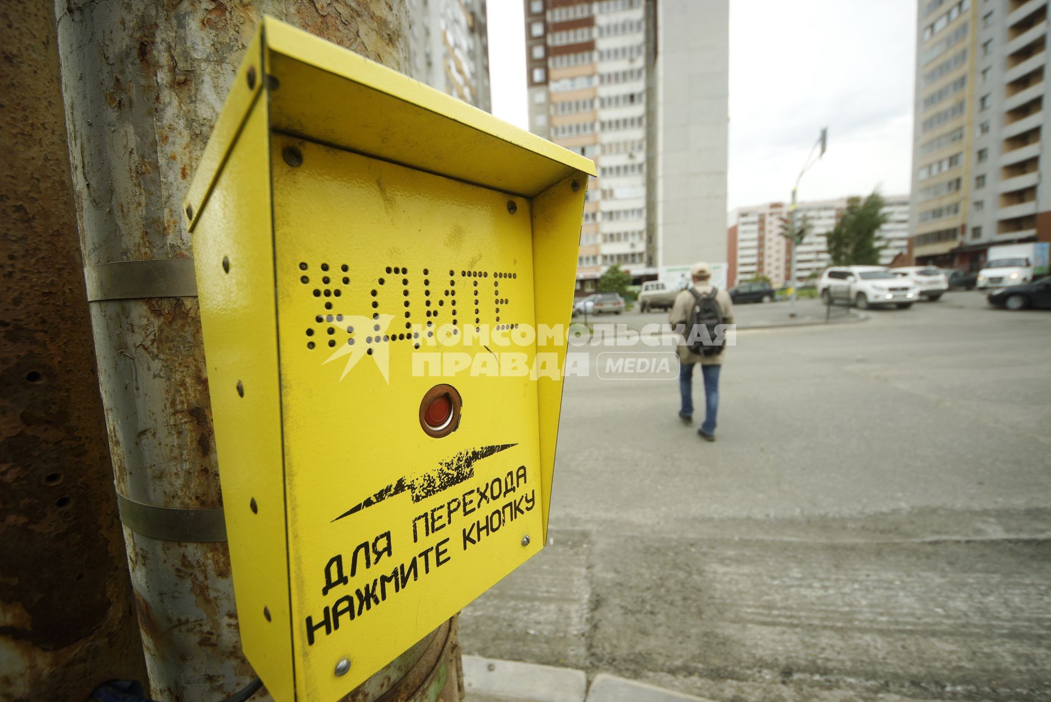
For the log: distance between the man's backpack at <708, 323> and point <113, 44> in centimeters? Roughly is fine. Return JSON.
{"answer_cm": 377}
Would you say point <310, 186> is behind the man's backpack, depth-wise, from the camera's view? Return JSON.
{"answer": false}
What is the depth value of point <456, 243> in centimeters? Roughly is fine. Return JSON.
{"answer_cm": 206}
